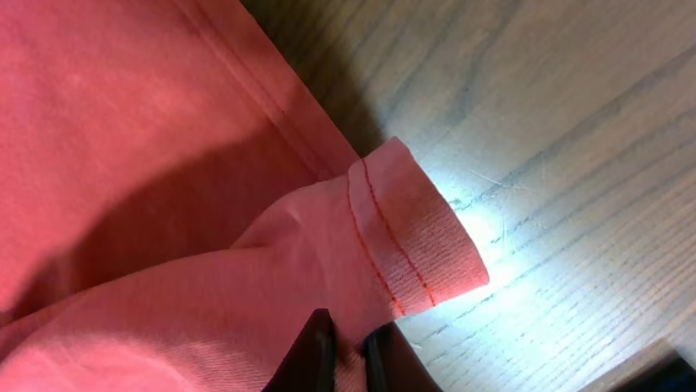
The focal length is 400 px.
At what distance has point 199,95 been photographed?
14.4cm

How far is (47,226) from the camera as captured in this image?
0.161m

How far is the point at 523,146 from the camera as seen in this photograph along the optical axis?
0.543 feet

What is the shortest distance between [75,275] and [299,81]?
12.9 cm

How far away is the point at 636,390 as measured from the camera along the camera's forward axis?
239 millimetres

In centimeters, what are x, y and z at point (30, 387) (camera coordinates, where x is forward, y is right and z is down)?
(17.5, -14.0, 8.5)

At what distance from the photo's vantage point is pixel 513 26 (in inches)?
5.69

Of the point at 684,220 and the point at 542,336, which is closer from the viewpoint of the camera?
the point at 684,220

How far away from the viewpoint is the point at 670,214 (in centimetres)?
18.7

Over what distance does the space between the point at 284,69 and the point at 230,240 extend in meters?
0.074

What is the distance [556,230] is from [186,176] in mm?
165

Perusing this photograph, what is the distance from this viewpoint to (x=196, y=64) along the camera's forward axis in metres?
0.139

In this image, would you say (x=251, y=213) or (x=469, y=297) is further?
(x=469, y=297)

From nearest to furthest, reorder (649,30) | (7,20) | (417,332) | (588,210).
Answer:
(7,20) < (649,30) < (588,210) < (417,332)

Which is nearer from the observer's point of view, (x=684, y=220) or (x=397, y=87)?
(x=397, y=87)

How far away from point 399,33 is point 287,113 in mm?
50

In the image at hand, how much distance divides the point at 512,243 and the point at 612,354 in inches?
4.23

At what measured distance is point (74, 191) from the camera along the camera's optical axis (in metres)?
0.156

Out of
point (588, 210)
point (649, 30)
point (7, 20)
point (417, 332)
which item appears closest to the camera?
point (7, 20)

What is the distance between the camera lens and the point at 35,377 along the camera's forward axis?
17.2cm

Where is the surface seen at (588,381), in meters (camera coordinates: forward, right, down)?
(0.234, 0.141, 0.109)

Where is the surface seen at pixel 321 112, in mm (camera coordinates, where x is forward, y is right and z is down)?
(150, -10, -31)
